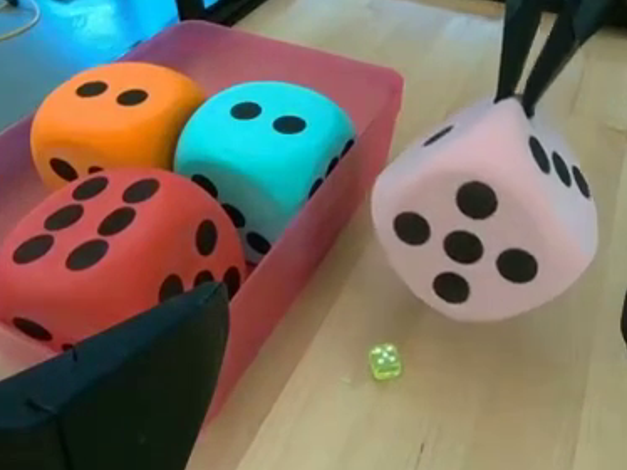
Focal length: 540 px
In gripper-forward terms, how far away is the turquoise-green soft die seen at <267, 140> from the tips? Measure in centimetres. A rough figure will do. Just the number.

18

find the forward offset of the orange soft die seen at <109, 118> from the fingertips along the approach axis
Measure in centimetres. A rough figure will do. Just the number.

18

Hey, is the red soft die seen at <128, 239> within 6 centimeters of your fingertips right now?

no

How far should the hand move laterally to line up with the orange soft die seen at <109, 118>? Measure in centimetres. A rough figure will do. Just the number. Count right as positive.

-15

